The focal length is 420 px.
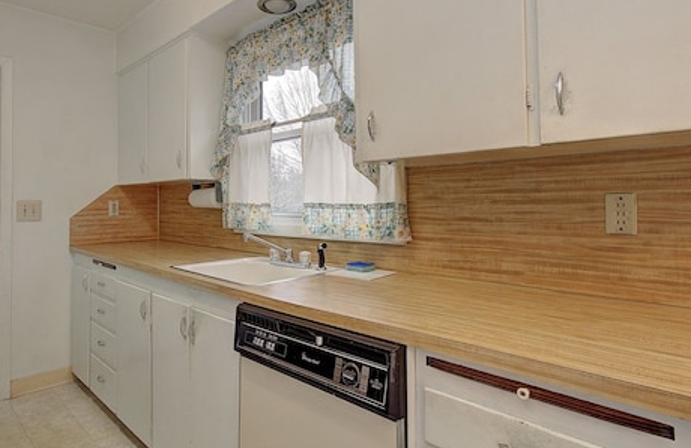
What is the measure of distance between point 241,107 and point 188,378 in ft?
4.64

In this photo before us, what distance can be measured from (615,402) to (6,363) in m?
3.07

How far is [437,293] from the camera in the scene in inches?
52.4

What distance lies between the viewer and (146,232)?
10.1ft

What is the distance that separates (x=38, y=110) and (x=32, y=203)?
0.60 meters

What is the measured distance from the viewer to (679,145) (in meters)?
1.16

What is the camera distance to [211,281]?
1.49 meters

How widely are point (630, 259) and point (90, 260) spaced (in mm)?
2600

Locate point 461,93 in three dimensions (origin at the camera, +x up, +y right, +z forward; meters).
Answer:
(0.36, 0.32, 1.19)

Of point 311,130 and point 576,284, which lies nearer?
point 576,284

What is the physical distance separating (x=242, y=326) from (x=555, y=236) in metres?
1.02

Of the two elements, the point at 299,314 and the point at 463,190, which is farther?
the point at 463,190

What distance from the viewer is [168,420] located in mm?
1728

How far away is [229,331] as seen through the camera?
1.43 meters

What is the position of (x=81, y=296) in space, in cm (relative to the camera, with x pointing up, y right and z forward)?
(-45, -165, 248)

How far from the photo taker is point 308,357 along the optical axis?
1150 millimetres

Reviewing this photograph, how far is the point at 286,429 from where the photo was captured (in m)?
1.23

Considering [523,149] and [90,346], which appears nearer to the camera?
[523,149]

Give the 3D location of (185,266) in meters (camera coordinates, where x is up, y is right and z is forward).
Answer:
(-0.19, -0.71, 1.78)

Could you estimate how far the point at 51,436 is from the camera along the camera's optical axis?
206 centimetres

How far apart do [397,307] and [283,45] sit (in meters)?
1.47

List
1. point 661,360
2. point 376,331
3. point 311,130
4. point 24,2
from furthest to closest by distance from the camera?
point 24,2 > point 311,130 > point 376,331 > point 661,360

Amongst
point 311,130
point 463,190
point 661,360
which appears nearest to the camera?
point 661,360
